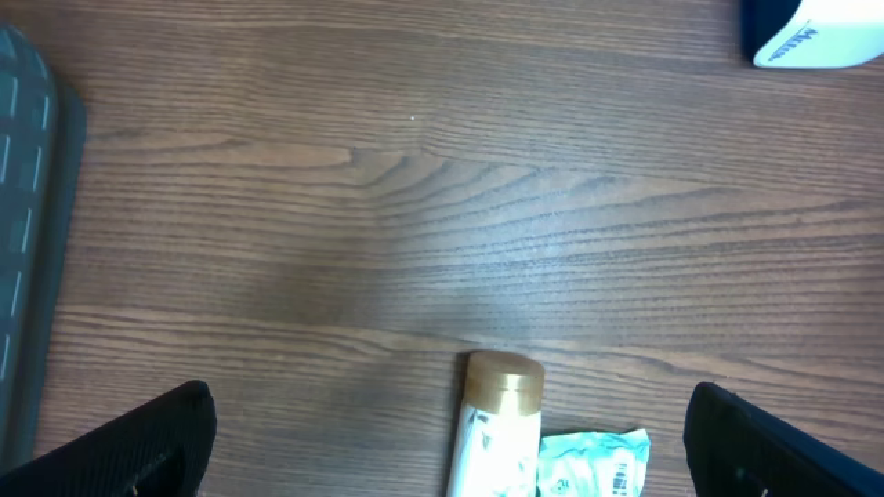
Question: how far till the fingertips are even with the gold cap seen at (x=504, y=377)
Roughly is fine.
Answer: 0.13 metres

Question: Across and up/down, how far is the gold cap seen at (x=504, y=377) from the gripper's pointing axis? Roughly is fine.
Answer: right 0.04 metres, down 0.11 metres

